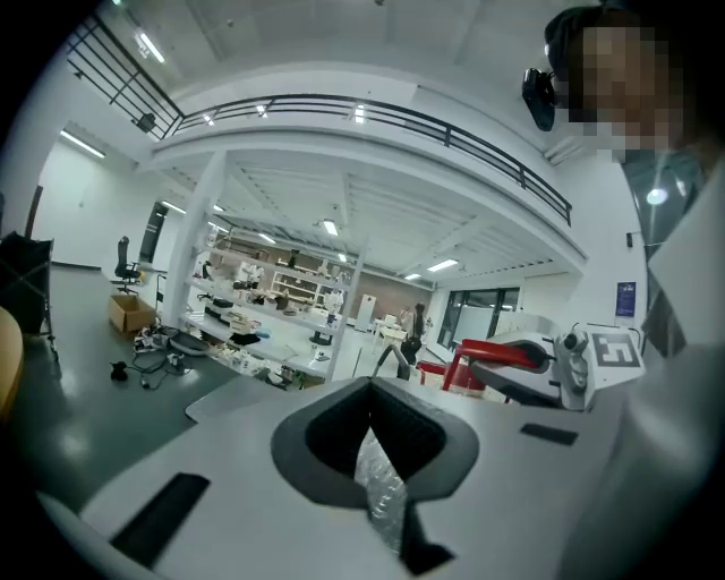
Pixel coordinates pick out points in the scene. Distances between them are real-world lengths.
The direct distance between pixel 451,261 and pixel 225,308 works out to 3.81 meters.
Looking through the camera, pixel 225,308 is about 1.83 meters away.
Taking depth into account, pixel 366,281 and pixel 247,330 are 4.52 meters apart.
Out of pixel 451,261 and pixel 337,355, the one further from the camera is pixel 451,261.
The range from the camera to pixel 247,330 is 1.64 meters.
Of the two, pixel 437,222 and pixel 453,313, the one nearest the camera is pixel 437,222.
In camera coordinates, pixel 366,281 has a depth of 5.89 meters.
